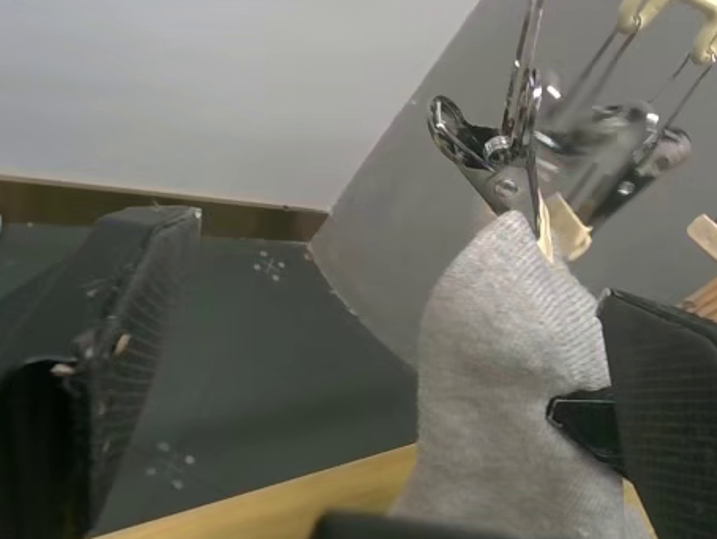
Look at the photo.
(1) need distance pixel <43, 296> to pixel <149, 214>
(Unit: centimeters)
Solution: 2.3
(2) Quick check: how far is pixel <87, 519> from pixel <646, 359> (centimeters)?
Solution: 7.6
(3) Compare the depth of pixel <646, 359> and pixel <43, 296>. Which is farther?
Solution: pixel <646, 359>
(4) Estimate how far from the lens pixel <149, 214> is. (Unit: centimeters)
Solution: 8.6
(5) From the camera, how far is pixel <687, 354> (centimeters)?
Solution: 8.1
